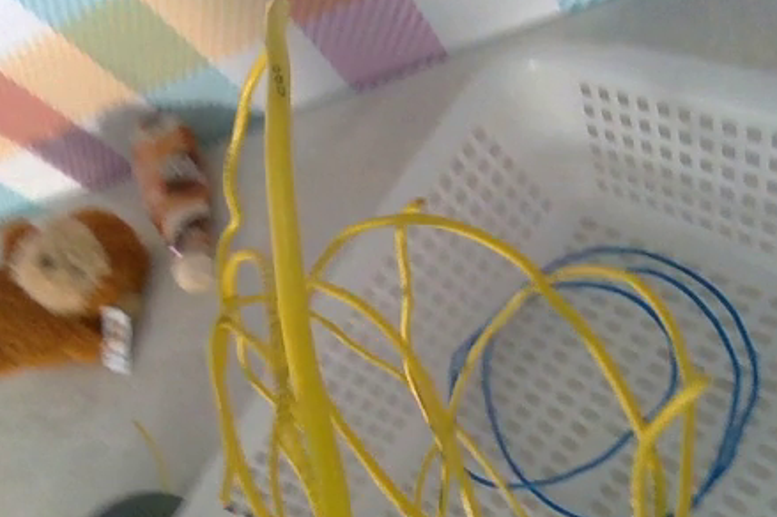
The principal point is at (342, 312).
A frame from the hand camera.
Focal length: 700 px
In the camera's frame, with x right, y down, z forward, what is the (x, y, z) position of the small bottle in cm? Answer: (-14.5, -11.4, 58.8)
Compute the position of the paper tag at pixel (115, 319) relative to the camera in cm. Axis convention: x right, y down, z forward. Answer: (-19.9, 0.6, 61.0)
